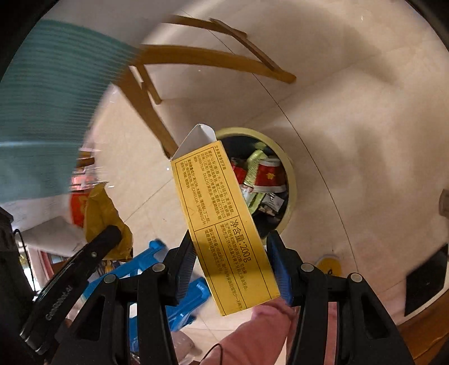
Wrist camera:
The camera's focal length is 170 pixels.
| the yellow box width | 4.1cm |
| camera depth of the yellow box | 10.3cm |
